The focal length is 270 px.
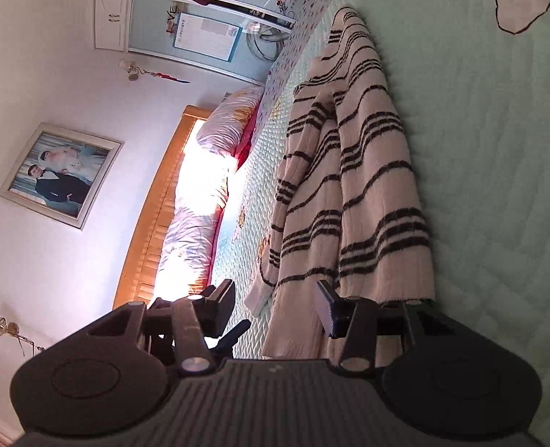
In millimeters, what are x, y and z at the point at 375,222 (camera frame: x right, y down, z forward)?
(61, -1, 159)

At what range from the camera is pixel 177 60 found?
91.22 inches

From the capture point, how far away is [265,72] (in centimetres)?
241.5

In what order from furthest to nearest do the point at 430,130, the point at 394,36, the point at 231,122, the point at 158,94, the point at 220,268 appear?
the point at 158,94 > the point at 231,122 > the point at 220,268 > the point at 394,36 > the point at 430,130

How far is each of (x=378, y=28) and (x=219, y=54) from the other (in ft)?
8.326

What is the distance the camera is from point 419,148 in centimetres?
16.2

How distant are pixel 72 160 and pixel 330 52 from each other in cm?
202.2

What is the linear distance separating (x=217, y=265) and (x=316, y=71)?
0.855 metres

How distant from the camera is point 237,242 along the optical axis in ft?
2.769

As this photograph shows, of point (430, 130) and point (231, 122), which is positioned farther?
point (231, 122)

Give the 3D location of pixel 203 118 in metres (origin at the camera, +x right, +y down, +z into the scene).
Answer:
(-0.547, -0.796, 1.913)

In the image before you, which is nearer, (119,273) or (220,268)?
(220,268)

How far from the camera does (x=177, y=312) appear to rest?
0.086m

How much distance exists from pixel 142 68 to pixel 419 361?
9.321 feet

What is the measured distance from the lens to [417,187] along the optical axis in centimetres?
15.7

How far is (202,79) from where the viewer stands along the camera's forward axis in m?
2.334

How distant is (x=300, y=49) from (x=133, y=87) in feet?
6.377

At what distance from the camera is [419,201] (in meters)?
0.149

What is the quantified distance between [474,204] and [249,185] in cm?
84.1

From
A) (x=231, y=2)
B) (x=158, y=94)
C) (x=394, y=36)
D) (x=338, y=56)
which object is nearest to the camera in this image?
(x=394, y=36)

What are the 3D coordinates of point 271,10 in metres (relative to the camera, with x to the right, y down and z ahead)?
(-0.032, -1.824, 1.795)

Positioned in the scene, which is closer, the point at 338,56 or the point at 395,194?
the point at 395,194

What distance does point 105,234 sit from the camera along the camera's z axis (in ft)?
4.969
